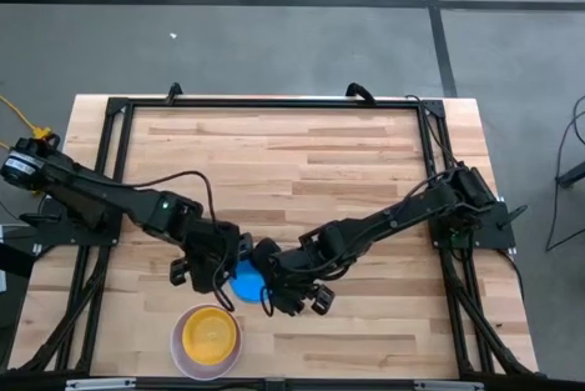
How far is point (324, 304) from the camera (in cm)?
78.2
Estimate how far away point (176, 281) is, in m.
0.785
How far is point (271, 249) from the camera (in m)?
0.798
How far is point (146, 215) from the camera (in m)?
0.657
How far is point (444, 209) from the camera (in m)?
0.633
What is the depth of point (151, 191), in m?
0.672
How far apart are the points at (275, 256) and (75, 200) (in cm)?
46.3
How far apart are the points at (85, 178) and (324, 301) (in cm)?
49.9
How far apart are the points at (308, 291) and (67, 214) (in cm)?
55.3
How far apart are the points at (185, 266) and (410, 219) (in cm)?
44.3
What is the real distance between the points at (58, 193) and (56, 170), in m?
0.165
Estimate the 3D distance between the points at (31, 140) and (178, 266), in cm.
35.6
